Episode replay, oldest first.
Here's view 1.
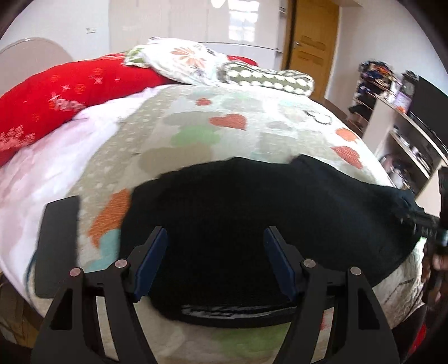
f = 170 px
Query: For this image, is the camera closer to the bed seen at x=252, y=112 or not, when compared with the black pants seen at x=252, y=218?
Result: no
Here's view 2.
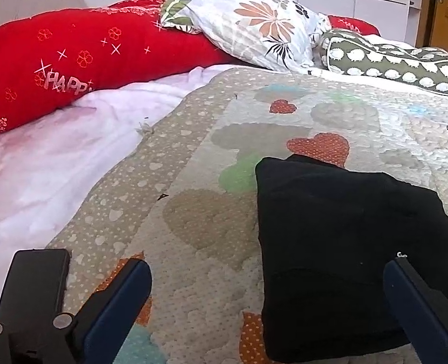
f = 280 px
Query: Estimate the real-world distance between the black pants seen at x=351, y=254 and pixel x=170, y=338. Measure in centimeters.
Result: 15.4 cm
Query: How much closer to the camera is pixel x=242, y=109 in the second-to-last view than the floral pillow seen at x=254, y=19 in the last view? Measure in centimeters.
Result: 18.5 cm
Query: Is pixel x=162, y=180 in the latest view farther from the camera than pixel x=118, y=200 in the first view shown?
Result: yes
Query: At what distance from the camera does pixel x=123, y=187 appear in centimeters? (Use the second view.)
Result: 34.6 cm
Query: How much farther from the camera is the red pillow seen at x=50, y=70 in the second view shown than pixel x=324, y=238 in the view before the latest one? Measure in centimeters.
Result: 35.5 cm
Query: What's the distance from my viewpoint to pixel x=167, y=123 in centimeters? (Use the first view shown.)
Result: 37.6 cm
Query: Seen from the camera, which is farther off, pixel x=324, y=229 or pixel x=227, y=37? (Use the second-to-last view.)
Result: pixel x=227, y=37
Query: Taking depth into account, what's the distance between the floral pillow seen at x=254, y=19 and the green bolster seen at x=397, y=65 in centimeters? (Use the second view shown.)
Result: 38.4 cm
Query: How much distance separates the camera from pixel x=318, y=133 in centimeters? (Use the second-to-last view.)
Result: 37.5 cm
